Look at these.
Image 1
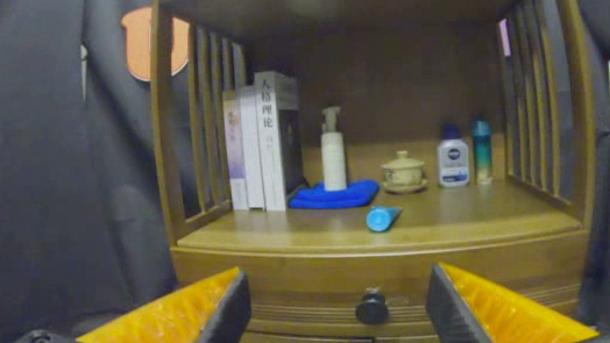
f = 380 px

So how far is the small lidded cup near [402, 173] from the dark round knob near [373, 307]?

Approximately 33.2 centimeters

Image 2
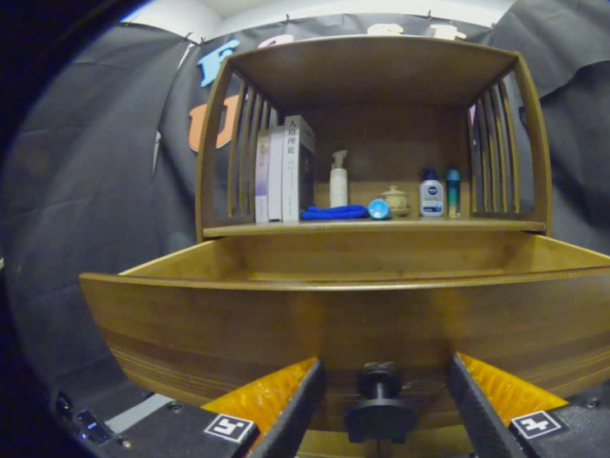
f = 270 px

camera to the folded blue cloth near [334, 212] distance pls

Approximately 55.6 centimeters

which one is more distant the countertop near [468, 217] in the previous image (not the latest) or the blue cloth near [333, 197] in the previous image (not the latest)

The blue cloth

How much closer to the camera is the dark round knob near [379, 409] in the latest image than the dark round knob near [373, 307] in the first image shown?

32.3 centimeters

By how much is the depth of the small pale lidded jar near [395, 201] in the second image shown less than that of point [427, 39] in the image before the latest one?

10.8 centimeters

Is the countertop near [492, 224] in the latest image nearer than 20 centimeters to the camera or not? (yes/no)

No

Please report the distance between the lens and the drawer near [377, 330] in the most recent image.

Approximately 12.3 centimeters

